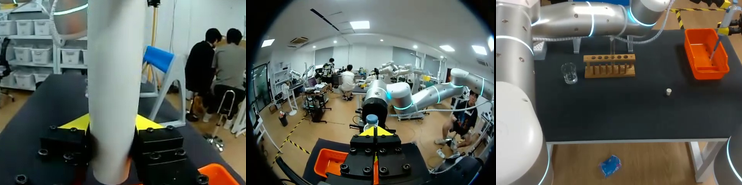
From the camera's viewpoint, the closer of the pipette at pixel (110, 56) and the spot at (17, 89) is the pipette at pixel (110, 56).
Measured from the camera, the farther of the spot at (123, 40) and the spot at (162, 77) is the spot at (162, 77).
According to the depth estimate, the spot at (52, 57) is 7.0 ft from the camera.
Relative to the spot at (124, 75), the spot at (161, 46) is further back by 8.8 ft.
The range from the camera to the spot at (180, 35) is 9.1 ft.
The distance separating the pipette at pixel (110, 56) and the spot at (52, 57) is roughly 7.8 ft.
